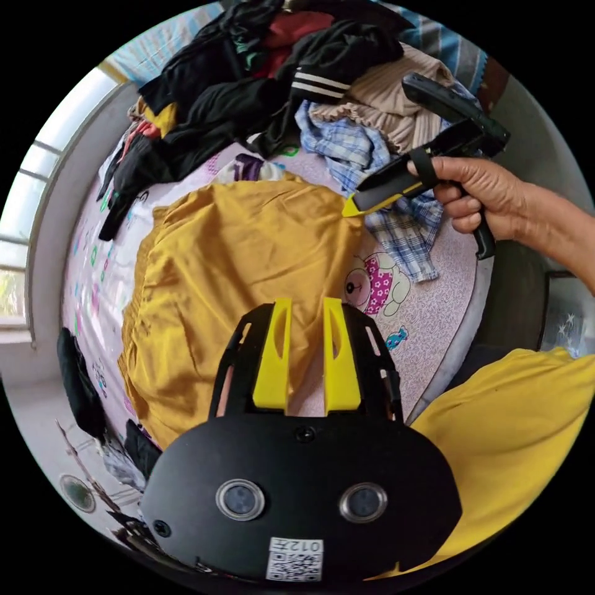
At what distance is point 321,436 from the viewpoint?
0.047 meters

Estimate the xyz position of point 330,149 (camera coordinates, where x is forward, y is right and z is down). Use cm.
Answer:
(30.0, 6.9, -34.8)

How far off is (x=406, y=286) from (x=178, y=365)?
559 millimetres

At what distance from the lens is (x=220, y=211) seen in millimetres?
366

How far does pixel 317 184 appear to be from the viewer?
37.0 cm

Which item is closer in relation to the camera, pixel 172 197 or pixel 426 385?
pixel 426 385

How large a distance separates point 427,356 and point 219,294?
0.480 m

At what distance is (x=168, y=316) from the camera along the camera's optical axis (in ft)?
1.197

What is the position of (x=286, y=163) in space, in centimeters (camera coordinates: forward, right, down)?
(38.6, -3.7, -38.1)

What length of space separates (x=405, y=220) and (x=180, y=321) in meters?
0.582

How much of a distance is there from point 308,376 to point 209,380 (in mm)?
224

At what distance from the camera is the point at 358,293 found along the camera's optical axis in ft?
1.160

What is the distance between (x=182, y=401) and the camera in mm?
336

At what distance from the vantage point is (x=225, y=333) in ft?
1.112

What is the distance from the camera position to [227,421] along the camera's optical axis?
4.9 cm

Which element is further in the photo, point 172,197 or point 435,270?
point 172,197

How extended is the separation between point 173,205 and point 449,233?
76.8 cm

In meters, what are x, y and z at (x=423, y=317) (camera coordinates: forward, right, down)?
(0.329, 0.275, 0.031)

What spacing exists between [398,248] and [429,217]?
0.410ft

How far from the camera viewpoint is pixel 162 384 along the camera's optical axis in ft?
1.122
